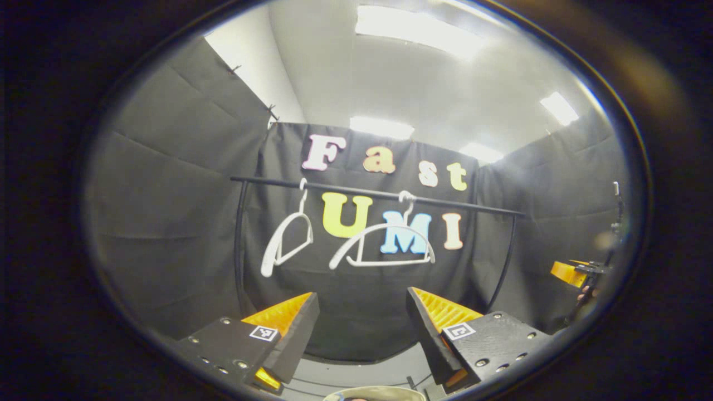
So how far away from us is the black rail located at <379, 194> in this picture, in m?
0.563 meters
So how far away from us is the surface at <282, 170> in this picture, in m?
1.167 meters
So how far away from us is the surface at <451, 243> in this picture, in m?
1.168 meters
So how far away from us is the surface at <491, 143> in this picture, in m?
2.394 meters
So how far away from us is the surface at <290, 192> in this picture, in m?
1.118 meters
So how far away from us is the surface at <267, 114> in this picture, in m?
1.210 meters
